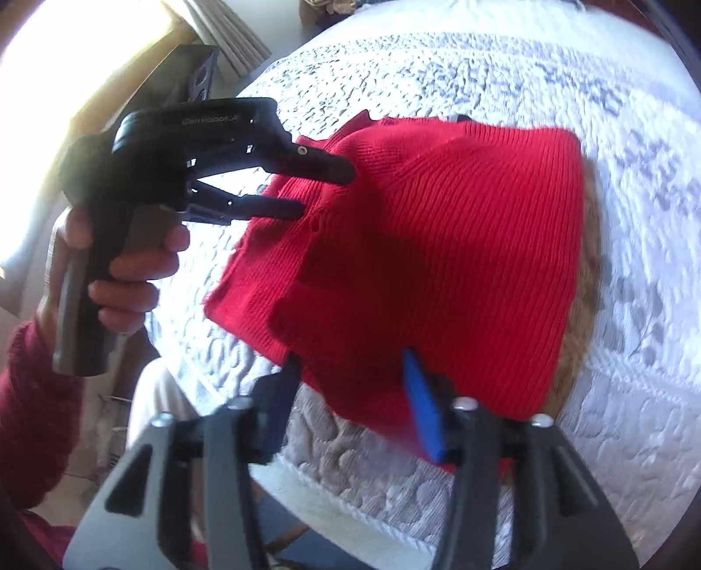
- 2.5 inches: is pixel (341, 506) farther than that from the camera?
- Yes.
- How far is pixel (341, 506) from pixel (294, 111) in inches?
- 20.6 inches.
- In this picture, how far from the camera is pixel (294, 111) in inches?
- 15.0 inches.
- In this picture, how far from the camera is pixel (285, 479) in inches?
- 6.6 inches.
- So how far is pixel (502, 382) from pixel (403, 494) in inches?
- 3.6 inches.
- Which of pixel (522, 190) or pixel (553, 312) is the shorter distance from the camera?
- Pixel (553, 312).
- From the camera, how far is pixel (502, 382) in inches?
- 4.6 inches.
